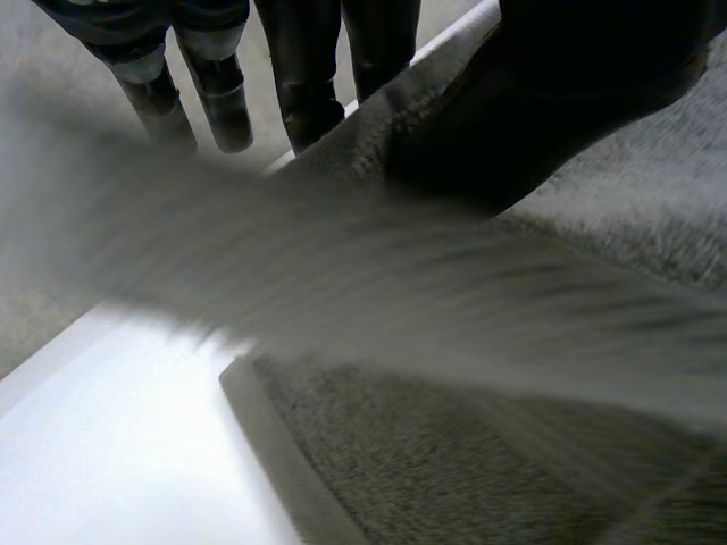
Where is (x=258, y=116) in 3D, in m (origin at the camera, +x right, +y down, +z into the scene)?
(-0.144, -0.218, 0.604)

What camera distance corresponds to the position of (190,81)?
21.34 inches

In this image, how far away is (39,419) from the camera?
1.077ft

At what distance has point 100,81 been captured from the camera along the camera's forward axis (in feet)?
1.631

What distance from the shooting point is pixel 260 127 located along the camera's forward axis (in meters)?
0.610

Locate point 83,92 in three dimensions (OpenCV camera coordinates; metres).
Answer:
(-0.313, -0.205, 0.492)

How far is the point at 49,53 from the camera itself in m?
0.468

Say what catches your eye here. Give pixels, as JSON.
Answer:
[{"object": "towel", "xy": [477, 432]}]

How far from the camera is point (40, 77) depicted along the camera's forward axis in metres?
0.469

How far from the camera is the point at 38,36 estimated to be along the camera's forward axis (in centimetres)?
46.1

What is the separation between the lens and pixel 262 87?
0.600m
